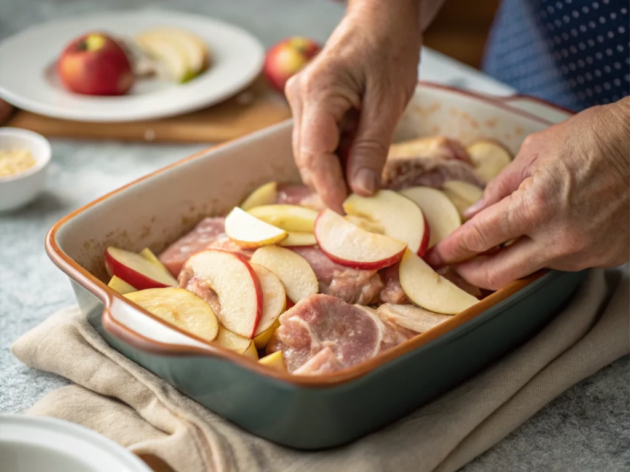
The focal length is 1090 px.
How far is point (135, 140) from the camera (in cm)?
104.5
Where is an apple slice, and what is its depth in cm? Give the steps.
Pixel: (179, 310)
Endpoints: (127, 293), (218, 327)
Size in pixels = sqrt((218 - 127)^2 + (327 - 293)^2) = 97 px
Actual size: about 6.3 cm
Depth = focal length * actual size / size in pixels = 1090 * 6.3 / 97 = 70.8 cm
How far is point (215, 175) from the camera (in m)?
0.855
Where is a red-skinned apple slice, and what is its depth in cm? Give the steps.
Pixel: (355, 243)
Endpoints: (315, 228), (399, 260)
Size in pixels = sqrt((399 - 315)^2 + (260 - 228)^2) = 90 px
Actual size: about 6.4 cm
Depth = focal length * actual size / size in pixels = 1090 * 6.4 / 90 = 77.5 cm
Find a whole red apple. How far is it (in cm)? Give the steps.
Pixel: (95, 66)
Endpoints: (59, 57), (133, 75)
Size in pixels = sqrt((133 - 59)^2 + (75 - 57)^2) = 76 px
Actual size: about 7.5 cm
Depth = focal length * actual size / size in pixels = 1090 * 7.5 / 76 = 107.6 cm
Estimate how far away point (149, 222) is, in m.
0.817
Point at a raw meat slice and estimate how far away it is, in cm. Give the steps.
Pixel: (328, 332)
Endpoints: (275, 333), (390, 330)
Size in pixels = sqrt((390 - 275)^2 + (333 - 330)^2) = 115 px
Actual size: about 7.4 cm
Depth = focal length * actual size / size in pixels = 1090 * 7.4 / 115 = 70.1 cm
